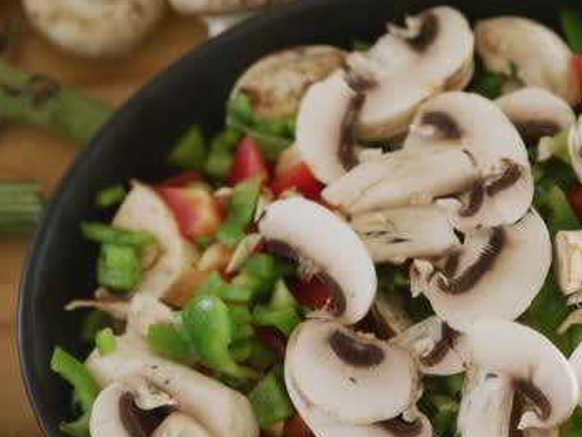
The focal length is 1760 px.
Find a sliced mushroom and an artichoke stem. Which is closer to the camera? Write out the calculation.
Sliced mushroom: at (185, 394), depth: about 46.9 cm
Artichoke stem: at (10, 92), depth: about 56.7 cm
Compare the depths: 46.9 < 56.7
Closer to the camera: sliced mushroom
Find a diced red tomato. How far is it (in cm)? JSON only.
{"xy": [193, 210], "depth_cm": 50.3}
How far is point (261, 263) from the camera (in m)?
0.483
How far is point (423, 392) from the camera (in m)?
0.471
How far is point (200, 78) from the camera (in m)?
0.519
